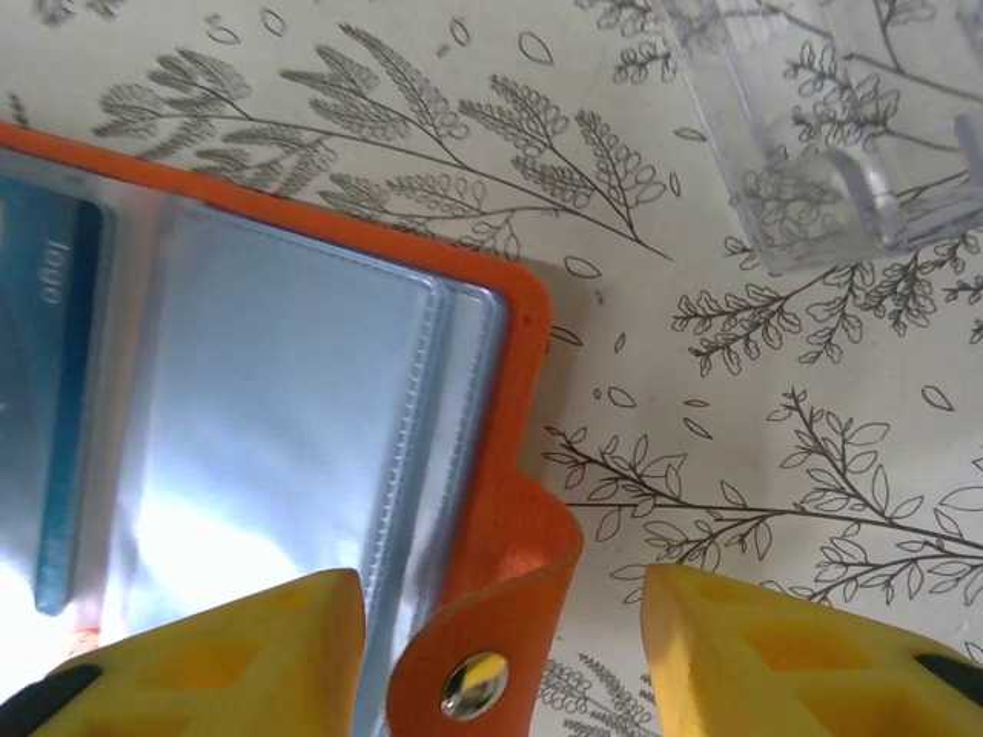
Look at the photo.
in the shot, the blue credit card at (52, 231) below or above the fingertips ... above
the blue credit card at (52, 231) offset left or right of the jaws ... 8 cm left
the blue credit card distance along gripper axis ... 4 cm
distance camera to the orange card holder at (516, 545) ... 11 cm
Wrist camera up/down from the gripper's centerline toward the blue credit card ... up
